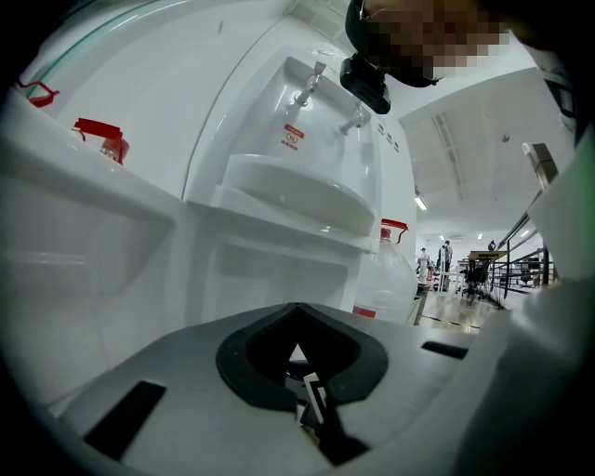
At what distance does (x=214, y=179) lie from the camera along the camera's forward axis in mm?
117

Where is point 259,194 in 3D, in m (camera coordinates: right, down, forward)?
(-0.035, -0.040, 0.130)

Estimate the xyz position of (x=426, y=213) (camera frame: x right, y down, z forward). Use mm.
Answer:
(5356, -937, 4543)

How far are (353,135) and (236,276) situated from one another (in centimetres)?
42.3

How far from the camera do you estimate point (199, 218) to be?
0.438ft

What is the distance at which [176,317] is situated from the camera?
4.19 inches

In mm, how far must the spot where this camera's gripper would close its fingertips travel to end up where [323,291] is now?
190

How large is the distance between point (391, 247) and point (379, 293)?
156mm

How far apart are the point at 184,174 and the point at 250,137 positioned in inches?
11.09

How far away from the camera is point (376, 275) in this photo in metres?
0.369

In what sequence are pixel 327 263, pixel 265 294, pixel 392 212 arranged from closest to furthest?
pixel 327 263
pixel 265 294
pixel 392 212

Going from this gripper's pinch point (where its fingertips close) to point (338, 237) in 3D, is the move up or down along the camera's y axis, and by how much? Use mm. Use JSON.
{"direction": "up", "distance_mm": 51}

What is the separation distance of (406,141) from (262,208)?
79.35 inches

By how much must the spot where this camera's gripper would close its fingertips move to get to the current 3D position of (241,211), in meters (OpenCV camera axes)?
(-0.060, -0.076, 0.016)

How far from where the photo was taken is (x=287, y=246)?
195 millimetres

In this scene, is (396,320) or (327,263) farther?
(396,320)

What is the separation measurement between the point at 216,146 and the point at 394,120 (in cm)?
197.0

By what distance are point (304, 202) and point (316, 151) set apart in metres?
0.131

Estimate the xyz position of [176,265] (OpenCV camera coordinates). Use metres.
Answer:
(-0.113, 0.028, 0.107)

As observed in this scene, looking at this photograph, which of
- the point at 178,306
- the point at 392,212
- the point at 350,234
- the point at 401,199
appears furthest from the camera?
the point at 401,199

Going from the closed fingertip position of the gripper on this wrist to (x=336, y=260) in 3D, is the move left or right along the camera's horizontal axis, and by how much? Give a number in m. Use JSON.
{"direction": "right", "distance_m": 0.061}

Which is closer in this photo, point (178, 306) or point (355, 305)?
point (178, 306)

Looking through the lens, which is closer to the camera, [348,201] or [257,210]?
[257,210]

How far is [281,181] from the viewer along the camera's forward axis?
0.415ft

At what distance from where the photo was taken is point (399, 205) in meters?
0.877

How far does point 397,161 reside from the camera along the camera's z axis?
94.9cm

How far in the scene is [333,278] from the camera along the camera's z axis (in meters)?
0.257
